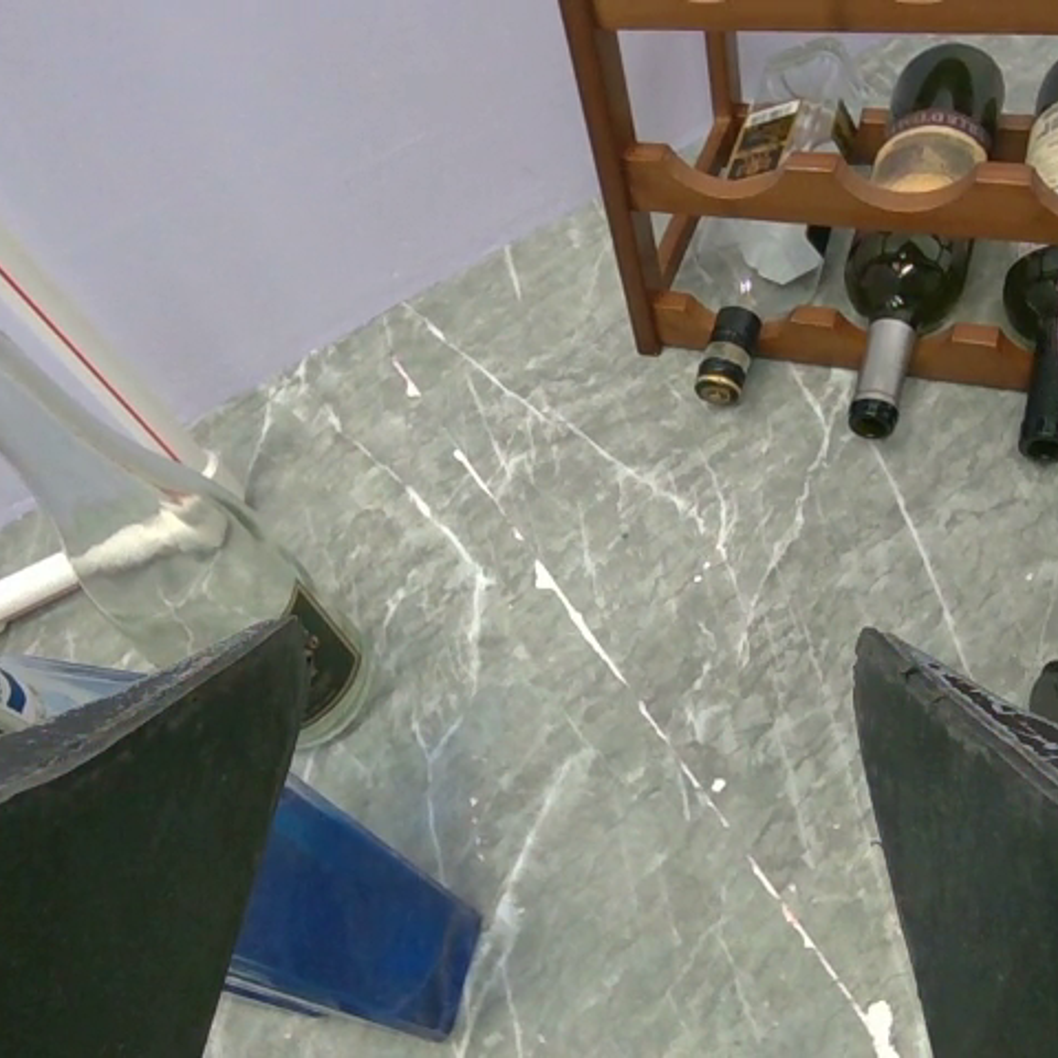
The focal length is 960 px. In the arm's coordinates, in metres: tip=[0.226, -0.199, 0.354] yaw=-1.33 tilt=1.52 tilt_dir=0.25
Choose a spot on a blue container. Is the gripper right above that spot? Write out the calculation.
Blue container: at (355, 946)
Where the gripper would land: (720, 1021)
Offset right in the picture ≈ -0.122 m
Offset up in the picture ≈ 0.006 m
Picture right, in the arm's axes = (cos(yaw), sin(yaw)) = (cos(-1.33), sin(-1.33)) = (0.238, -0.971)
Picture up, in the arm's axes = (-sin(yaw), cos(yaw)) = (0.971, 0.238)
Move = offset right * picture right + offset up * picture up = -0.122 * (0.238, -0.971) + 0.006 * (0.971, 0.238) = (-0.023, 0.120) m
New position = tip + move = (0.226, -0.199) + (-0.023, 0.120) = (0.203, -0.079) m
Length of the move = sqrt((-0.023)^2 + 0.120^2) = 0.122 m
Lined up (within 0.02 m)? 0.122 >= 0.02, so no
